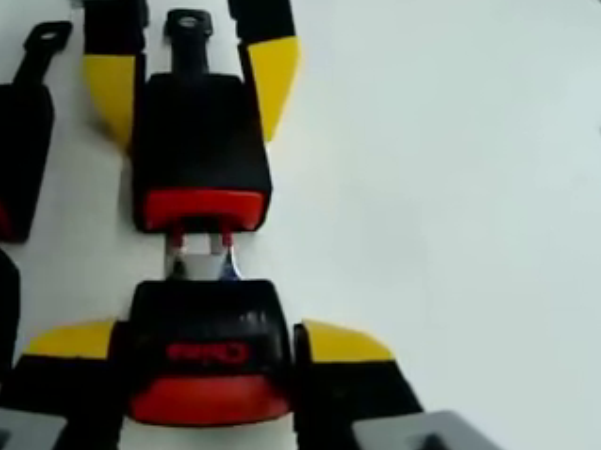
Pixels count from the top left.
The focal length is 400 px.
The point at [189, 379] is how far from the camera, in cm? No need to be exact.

Depth: 10 cm.

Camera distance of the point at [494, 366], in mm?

160 mm.

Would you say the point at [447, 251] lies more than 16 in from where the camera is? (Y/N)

N

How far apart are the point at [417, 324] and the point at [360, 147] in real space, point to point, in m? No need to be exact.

Around 0.09 m, point to point.

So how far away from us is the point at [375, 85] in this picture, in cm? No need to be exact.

I'd estimate 23 cm.

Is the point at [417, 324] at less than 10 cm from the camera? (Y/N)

N

